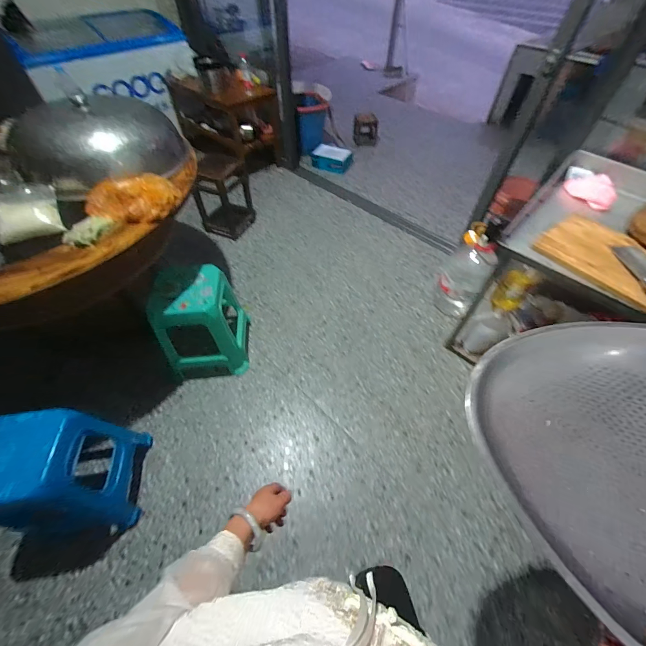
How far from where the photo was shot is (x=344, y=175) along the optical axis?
2521 millimetres

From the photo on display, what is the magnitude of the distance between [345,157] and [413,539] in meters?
2.650

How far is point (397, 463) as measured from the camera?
49.52 inches

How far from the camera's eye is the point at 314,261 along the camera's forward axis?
191.9 cm

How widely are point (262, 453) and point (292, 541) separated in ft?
1.095

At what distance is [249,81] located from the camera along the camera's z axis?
1.975 metres

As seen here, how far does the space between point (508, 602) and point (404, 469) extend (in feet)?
1.638

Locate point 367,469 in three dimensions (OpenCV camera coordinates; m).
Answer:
(0.183, 0.607, 1.240)

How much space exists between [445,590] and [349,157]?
9.263 feet

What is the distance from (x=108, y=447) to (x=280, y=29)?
2.556 m

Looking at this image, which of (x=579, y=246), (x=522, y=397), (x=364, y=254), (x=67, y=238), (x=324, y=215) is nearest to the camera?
(x=522, y=397)

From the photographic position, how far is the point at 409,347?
157.0cm

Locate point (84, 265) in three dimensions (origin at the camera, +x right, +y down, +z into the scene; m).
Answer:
(-0.643, -0.156, 0.809)

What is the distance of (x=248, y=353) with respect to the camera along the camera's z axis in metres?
1.501

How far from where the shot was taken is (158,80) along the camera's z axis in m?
2.115

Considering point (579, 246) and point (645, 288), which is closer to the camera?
point (645, 288)

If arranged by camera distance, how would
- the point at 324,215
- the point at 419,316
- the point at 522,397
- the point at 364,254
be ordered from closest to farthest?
the point at 522,397 → the point at 419,316 → the point at 364,254 → the point at 324,215

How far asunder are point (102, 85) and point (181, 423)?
210.3cm

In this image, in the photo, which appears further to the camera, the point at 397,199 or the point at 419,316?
the point at 397,199

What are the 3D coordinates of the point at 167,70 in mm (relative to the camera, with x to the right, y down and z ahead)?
(-1091, -1765, 2098)

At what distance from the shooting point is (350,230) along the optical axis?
206.9 centimetres

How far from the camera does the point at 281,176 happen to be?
7.766ft

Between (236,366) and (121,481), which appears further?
(236,366)
